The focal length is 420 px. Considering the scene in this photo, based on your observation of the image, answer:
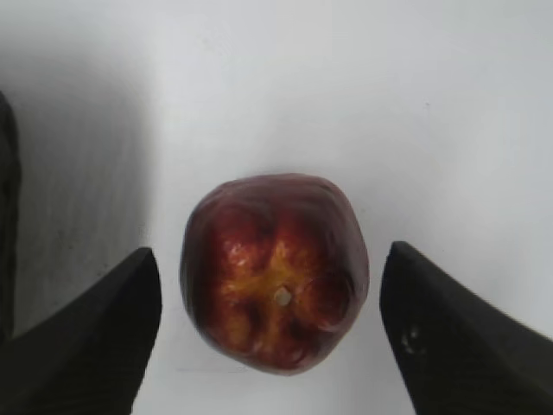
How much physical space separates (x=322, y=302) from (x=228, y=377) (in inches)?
4.07

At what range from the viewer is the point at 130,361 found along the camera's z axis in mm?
97

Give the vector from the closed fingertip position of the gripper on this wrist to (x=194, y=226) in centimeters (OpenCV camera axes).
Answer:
(-2.3, -1.5, 0.2)

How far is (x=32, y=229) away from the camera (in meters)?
0.17

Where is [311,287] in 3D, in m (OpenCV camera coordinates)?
(0.008, 0.024, 0.105)

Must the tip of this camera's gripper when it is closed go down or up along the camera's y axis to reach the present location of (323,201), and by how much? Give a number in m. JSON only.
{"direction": "up", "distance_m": 0.023}

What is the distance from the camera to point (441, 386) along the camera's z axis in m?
0.09

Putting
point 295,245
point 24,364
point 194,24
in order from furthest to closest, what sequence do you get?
point 194,24 > point 295,245 > point 24,364

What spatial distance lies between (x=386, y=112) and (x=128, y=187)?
11.0cm

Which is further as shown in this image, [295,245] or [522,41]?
[522,41]

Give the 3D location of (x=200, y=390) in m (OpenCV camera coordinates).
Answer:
(-0.034, 0.087, 0.188)

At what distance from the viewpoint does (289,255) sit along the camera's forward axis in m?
0.10

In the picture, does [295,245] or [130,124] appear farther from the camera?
[130,124]

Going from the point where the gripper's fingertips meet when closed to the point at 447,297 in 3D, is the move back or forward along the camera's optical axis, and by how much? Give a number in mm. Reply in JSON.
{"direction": "back", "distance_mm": 31}

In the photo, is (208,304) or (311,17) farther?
(311,17)

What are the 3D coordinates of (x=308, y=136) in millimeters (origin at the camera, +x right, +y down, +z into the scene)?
(13, -23, 176)

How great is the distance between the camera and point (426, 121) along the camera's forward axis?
17.8cm

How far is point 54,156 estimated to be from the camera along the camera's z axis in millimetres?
169

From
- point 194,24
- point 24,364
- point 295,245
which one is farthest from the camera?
point 194,24

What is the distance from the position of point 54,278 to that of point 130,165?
57 millimetres

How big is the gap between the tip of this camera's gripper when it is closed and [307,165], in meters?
0.07

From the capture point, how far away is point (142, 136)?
0.17m

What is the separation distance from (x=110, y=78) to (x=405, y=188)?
12.9 cm

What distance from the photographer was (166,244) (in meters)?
0.18

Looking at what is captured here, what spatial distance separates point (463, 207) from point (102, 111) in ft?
0.51

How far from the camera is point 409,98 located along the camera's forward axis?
0.579ft

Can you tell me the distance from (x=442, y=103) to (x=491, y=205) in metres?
0.05
